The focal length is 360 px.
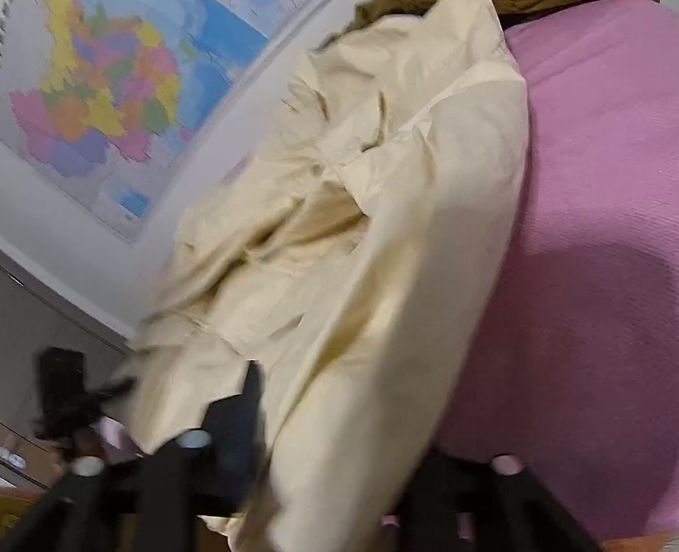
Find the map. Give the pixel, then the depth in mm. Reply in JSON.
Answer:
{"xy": [107, 84], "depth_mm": 540}

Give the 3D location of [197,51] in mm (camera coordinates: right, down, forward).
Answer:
(-232, -399, 492)

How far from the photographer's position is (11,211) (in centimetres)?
91.2

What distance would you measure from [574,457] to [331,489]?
0.080 meters

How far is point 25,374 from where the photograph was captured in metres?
1.057

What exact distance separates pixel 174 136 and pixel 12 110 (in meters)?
0.558

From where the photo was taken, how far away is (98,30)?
43.8 centimetres

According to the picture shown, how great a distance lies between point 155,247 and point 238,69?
62.6 cm

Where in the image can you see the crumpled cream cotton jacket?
[349, 257]

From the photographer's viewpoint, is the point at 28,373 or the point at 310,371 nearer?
the point at 310,371

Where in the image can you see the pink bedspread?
(638,199)

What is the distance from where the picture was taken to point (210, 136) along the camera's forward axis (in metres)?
0.636

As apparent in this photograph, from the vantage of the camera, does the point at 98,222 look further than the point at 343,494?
Yes

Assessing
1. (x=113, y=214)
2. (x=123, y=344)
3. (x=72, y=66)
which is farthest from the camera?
(x=123, y=344)

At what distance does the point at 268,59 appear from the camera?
0.500 m

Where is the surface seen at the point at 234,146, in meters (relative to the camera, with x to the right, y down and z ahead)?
(-0.203, -0.260, 0.649)

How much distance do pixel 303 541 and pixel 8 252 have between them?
6.056 ft

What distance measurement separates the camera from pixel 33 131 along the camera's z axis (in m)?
0.630

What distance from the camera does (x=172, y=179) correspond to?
73.8 cm

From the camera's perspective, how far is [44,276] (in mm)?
1214
